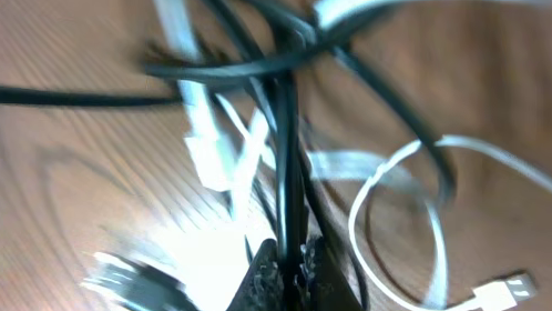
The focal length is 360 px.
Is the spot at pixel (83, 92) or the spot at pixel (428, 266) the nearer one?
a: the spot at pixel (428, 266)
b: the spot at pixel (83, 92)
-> a
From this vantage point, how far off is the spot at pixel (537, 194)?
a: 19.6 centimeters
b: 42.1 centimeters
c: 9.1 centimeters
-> a
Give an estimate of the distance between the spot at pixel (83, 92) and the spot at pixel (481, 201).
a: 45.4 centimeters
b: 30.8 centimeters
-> b
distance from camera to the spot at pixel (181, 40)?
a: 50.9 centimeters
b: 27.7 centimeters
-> b
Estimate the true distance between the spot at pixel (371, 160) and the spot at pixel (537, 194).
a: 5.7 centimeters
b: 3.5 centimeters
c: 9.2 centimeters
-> c
